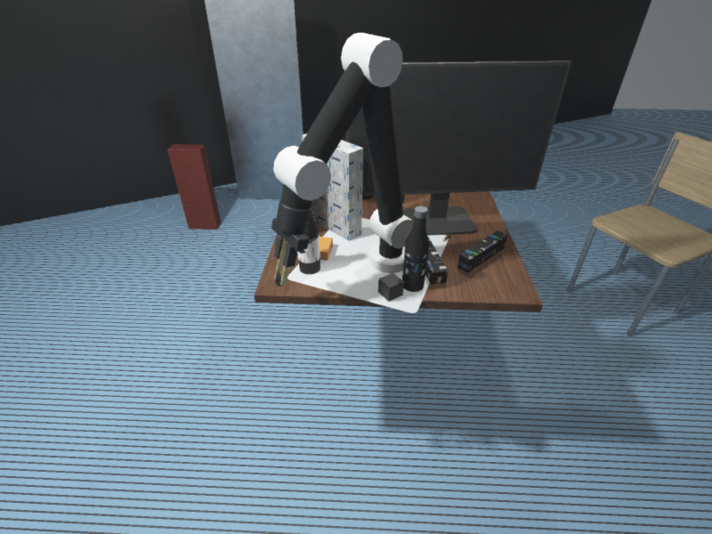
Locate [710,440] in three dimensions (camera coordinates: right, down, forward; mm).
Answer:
(1397, 685, 1659)

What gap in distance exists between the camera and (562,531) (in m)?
1.393

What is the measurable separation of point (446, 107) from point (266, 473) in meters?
1.387

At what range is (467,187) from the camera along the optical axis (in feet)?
4.393

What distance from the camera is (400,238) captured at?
1121mm

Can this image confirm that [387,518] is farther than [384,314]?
No

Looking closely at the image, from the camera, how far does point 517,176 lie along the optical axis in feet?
4.373

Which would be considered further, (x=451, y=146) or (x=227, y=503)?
(x=227, y=503)

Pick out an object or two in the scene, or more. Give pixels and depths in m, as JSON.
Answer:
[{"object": "box", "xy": [481, 251], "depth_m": 1.185}, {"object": "block", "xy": [391, 287], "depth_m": 1.056}, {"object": "bottle", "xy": [416, 253], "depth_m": 1.040}, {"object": "monitor", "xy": [467, 132], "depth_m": 1.231}]

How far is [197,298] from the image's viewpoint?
2326 millimetres

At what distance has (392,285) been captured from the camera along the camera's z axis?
3.482 ft

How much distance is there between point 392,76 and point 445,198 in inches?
22.89

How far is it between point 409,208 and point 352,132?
37.3 cm

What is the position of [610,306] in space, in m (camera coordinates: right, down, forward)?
(1.389, 0.216, 2.294)

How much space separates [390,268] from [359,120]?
0.424 m

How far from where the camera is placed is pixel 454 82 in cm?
114.5

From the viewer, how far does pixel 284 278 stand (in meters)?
0.988

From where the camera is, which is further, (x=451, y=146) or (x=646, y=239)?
(x=646, y=239)
